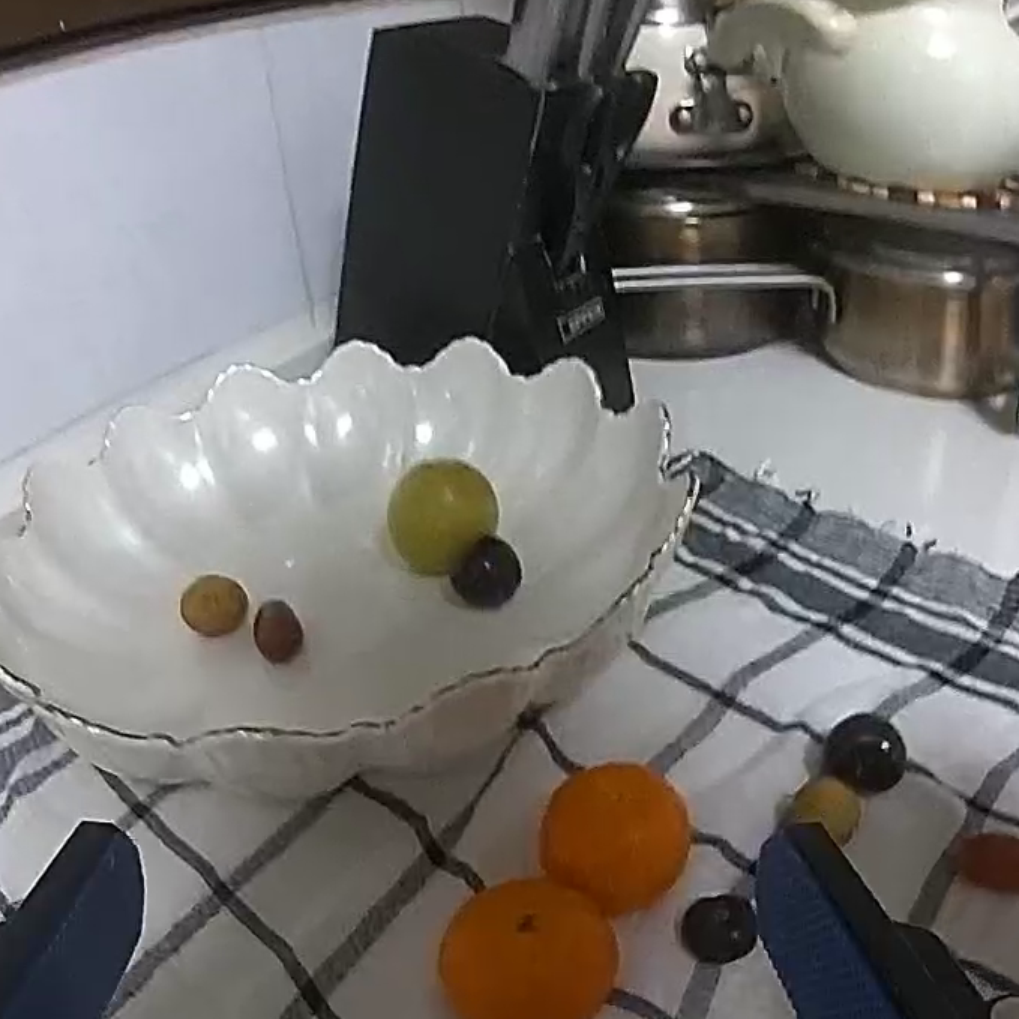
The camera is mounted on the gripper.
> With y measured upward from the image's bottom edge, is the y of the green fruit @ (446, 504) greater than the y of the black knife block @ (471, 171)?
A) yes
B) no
B
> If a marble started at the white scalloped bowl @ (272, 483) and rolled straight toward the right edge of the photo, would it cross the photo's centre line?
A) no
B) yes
B
